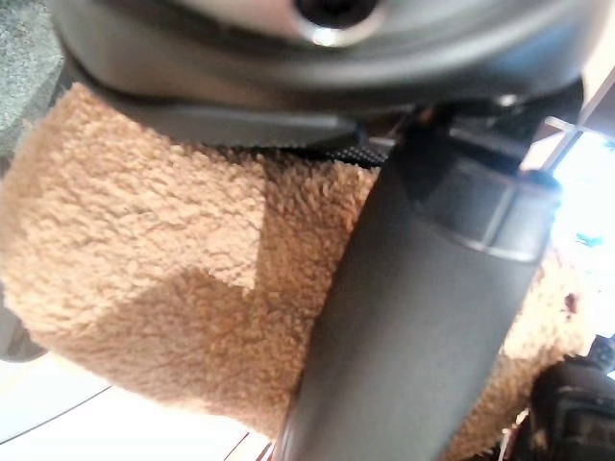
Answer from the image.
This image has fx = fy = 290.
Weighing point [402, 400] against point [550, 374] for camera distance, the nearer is point [402, 400].
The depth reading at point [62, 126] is 3 inches.
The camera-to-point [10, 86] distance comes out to 18 inches.
